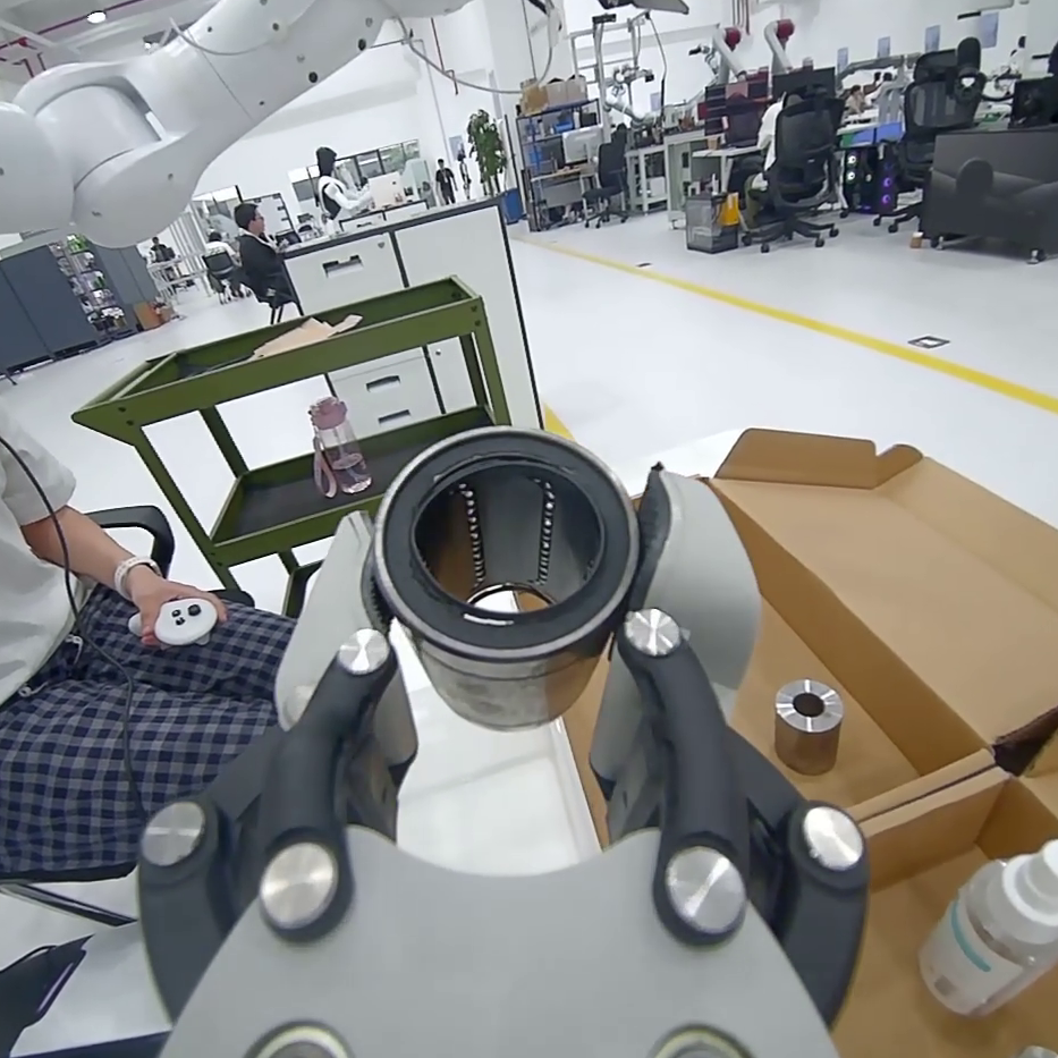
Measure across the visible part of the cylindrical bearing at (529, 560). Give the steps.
Actual size ~ 5.0 cm
Edge pixels: (408, 632), (632, 501)
Size in pixels = sqrt((632 - 408)**2 + (632 - 501)**2) = 259 px
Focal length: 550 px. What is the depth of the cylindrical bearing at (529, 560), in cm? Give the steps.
Depth = focal length * actual size / size in pixels = 550 * 5.0 / 259 = 10.6 cm
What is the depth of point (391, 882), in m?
0.058
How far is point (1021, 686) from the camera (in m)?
0.302
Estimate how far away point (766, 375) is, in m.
2.264
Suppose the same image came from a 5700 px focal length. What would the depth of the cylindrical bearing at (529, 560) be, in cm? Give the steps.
Depth = focal length * actual size / size in pixels = 5700 * 5.0 / 259 = 110.0 cm
